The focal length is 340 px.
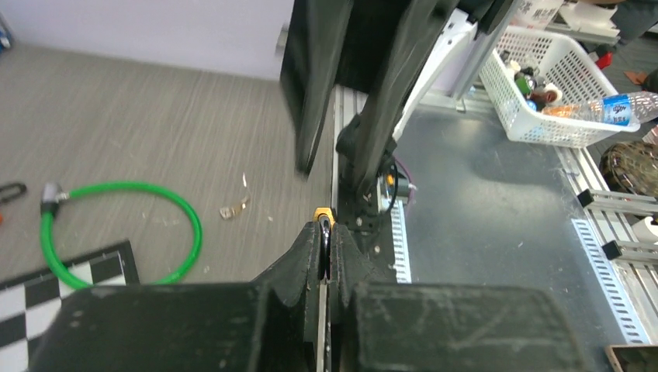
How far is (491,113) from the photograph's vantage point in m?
0.794

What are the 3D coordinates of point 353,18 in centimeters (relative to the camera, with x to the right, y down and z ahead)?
(1.2, -8.4, 16.7)

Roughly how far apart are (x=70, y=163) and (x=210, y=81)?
0.306 meters

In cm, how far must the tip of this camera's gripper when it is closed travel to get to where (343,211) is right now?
42.1

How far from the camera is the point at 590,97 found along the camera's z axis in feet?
2.518

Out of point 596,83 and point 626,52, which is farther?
point 626,52

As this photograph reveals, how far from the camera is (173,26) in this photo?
27.23 inches

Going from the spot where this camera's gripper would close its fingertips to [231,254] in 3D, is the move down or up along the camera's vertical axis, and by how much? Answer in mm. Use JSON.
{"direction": "down", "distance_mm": 83}

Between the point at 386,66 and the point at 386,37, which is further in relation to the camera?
the point at 386,37

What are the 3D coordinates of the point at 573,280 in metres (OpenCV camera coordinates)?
(0.414, 0.159, 0.561)

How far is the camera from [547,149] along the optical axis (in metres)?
0.749

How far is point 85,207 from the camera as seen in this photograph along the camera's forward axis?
51.0cm

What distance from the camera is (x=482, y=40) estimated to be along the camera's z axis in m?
0.696

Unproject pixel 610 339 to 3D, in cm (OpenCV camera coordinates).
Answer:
(43.2, 23.4, 51.1)

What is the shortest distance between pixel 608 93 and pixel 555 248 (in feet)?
1.320

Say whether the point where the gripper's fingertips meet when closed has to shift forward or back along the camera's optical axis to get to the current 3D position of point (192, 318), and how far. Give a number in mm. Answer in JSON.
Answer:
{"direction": "back", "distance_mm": 117}

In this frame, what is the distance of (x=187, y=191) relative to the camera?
0.553m

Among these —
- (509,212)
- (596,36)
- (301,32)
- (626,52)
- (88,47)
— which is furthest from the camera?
(626,52)

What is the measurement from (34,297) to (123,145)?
275mm

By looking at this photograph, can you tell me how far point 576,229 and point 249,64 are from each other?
750 millimetres

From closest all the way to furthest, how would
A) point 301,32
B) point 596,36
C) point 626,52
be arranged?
point 301,32 → point 596,36 → point 626,52

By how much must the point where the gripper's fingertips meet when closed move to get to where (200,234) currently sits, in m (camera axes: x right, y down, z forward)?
(-0.189, 0.053, 0.352)

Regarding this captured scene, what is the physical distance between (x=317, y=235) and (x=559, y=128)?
0.746 meters

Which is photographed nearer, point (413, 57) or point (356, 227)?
point (413, 57)

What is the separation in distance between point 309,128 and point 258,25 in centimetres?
64.4

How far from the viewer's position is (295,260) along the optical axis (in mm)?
94

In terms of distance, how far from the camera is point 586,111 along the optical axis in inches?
26.76
